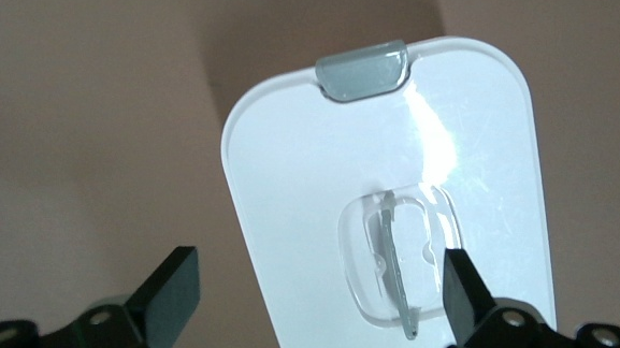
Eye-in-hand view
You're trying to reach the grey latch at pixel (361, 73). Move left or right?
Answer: right
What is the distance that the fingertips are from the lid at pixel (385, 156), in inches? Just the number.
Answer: 6.1
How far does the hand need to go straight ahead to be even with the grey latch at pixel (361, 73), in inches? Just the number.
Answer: 5.3
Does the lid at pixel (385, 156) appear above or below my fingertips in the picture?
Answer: above
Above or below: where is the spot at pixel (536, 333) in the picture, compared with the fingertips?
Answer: below
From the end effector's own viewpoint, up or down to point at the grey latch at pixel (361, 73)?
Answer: up
